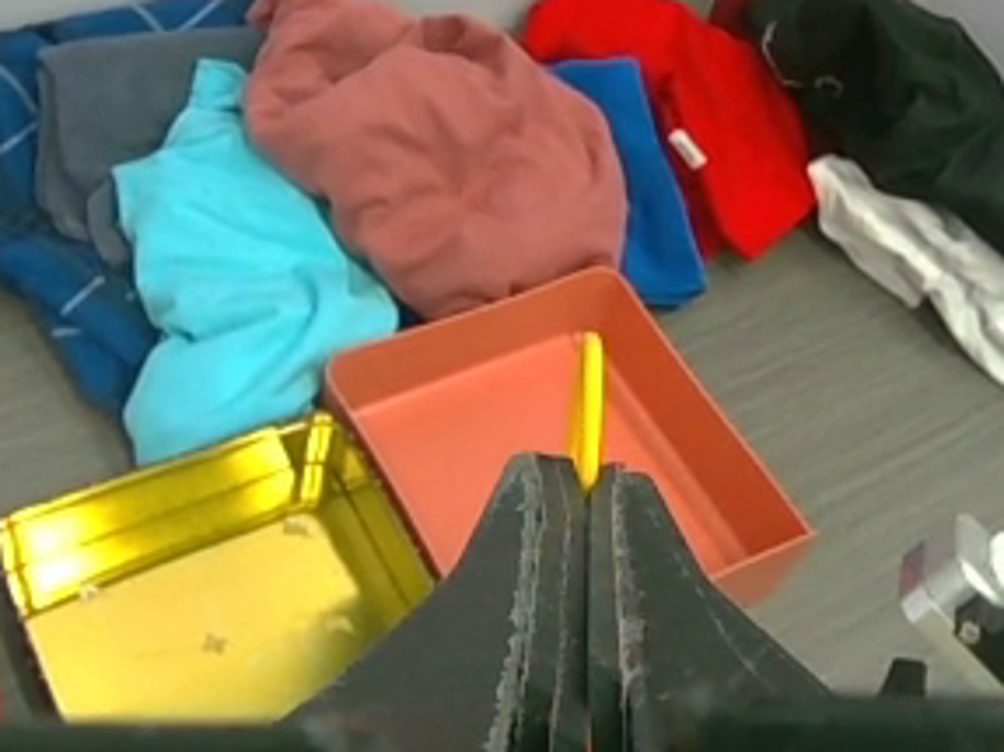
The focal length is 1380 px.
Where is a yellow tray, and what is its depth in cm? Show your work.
Location: (211, 582)
Endpoints: (35, 650), (403, 528)
Size in the image = √((403 − 35)² + (650 − 528)²) = 388 px
Actual size ≈ 17.4 cm
Depth = focal length × actual size / size in the image = 1380 × 17.4 / 388 = 61.9 cm
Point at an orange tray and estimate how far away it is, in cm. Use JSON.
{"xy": [446, 400], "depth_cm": 76.2}
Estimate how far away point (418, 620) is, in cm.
9.4
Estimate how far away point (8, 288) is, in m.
0.736
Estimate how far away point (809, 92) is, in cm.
89.8
